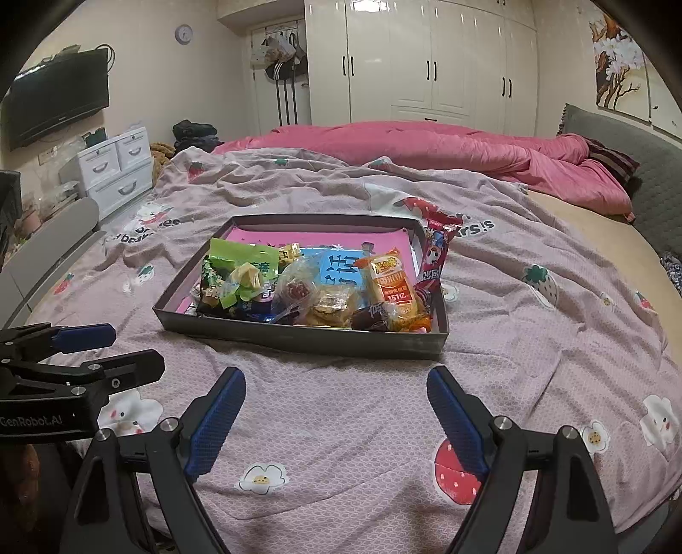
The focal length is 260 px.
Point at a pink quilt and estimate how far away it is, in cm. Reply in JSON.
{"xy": [493, 156], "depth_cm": 67.9}
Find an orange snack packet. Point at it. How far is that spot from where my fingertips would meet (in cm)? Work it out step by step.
Where the fingertips would meet: at (340, 370), depth ≈ 12.9 cm
Orange snack packet: at (384, 275), depth ≈ 25.1 cm
Forward = object depth − fingertip depth = 25.1 − 12.9 = 12.2 cm
Right of the fingertips ≈ 4.4 cm
Down from the fingertips ≈ -5.8 cm
Straight-line distance = √(forward² + right² + down²) = √(12.2² + 4.4² + (-5.8)²) = 14.2 cm
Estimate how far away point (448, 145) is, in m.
0.675
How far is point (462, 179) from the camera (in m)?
0.525
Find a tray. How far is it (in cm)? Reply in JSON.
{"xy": [377, 233], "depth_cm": 38.5}
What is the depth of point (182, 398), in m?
0.194
